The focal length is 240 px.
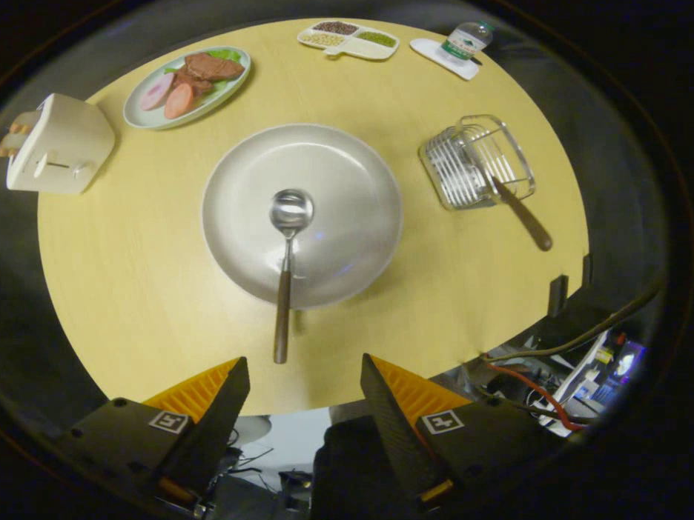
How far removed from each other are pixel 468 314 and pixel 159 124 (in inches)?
19.55

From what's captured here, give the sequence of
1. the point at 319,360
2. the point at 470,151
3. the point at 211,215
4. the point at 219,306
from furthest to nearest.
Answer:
1. the point at 319,360
2. the point at 219,306
3. the point at 211,215
4. the point at 470,151

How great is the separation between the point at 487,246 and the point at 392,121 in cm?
22.8

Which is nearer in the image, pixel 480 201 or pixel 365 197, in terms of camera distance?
pixel 480 201

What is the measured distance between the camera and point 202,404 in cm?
7.3

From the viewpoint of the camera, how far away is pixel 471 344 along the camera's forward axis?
0.306 meters

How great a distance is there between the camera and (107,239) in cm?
20.6

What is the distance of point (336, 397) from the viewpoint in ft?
0.920

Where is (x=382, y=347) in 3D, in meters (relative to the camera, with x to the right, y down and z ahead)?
(0.047, 0.124, 0.282)

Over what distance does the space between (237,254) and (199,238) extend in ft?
0.179

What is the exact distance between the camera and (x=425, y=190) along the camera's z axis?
0.278 m

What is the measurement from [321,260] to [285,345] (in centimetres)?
10.9

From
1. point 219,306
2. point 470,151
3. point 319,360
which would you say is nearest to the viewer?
point 470,151

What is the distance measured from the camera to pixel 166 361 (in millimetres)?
234

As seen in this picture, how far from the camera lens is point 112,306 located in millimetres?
213

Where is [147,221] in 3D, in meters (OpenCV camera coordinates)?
(-0.239, -0.058, 0.219)

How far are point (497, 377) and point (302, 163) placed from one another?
1202 millimetres

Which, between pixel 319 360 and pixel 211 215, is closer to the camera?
pixel 211 215

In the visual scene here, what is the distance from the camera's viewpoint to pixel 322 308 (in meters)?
0.267

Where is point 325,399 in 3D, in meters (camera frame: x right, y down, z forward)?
(-0.023, 0.217, 0.278)

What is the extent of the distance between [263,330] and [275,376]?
7.6cm

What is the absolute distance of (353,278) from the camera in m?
0.255

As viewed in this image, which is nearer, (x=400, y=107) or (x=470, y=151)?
(x=470, y=151)
